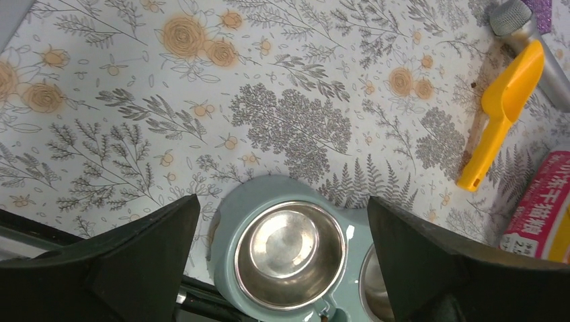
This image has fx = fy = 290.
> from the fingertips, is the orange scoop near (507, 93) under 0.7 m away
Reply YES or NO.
YES
